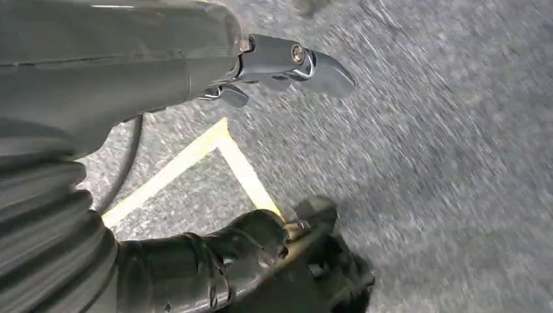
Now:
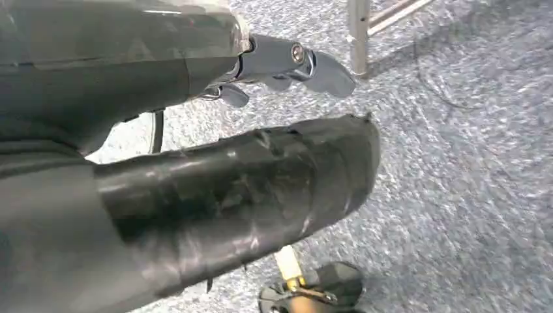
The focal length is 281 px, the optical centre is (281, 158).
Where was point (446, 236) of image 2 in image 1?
[402, 153]
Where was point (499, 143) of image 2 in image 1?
[439, 58]
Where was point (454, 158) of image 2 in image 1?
[402, 80]
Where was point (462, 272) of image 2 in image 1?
[419, 181]
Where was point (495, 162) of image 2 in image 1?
[438, 77]
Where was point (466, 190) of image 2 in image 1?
[415, 109]
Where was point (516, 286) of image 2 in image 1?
[462, 182]
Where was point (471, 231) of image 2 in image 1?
[423, 144]
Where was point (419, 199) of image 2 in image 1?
[376, 125]
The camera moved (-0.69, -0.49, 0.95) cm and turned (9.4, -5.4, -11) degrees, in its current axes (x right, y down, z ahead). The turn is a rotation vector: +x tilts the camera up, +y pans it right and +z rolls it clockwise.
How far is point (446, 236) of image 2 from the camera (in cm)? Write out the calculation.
In image 1: (402, 153)
Lens distortion: small
With the camera's turn undone = (402, 153) rotated by (-9.4, 5.4, 11) degrees = (431, 228)
Disparity in x = 431 - 446 = -15 px
Pixels from centre = 431 - 281 = 150 px
Depth = (focal length * move right - pixels from centre * move ahead) / disparity = (281 * (-0.69) - 150 * 0.95) / (-15) = (-193.89 - 142.5) / (-15) = -336.39 / (-15) = 22.4 cm
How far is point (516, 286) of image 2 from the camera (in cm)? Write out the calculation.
In image 1: (462, 182)
Lens distortion: small
With the camera's turn undone = (462, 182) rotated by (-9.4, 5.4, 11) degrees = (497, 274)
Disparity in x = 497 - 516 = -19 px
Pixels from centre = 497 - 281 = 216 px
Depth = (focal length * move right - pixels from centre * move ahead) / disparity = (281 * (-0.69) - 216 * 0.95) / (-19) = (-193.89 - 205.2) / (-19) = -399.09 / (-19) = 21.0 cm
